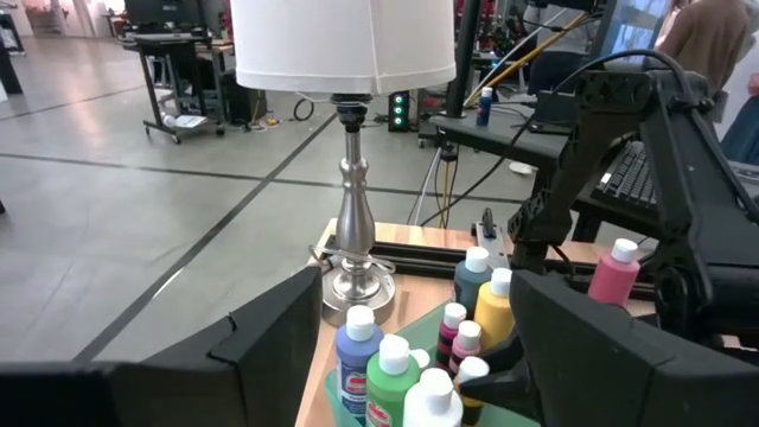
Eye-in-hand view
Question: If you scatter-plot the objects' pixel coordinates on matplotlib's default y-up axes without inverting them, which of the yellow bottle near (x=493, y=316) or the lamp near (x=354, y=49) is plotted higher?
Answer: the yellow bottle

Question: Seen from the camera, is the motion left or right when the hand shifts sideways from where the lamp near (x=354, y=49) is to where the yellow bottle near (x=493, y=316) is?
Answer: right

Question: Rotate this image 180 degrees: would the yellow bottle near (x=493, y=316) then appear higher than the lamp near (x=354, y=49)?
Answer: yes

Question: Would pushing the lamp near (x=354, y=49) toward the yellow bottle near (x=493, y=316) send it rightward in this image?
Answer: yes

